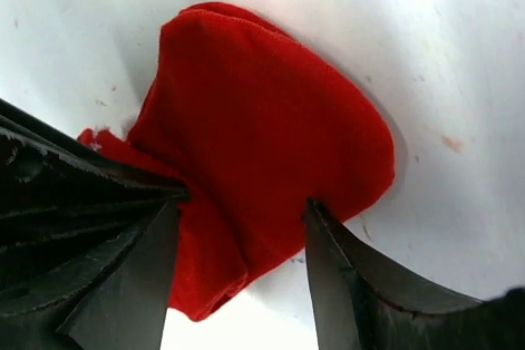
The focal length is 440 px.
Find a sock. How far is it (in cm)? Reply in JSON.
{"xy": [250, 119], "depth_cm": 13.1}
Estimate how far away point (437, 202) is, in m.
0.124
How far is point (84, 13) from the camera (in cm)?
17.3
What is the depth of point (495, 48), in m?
0.097
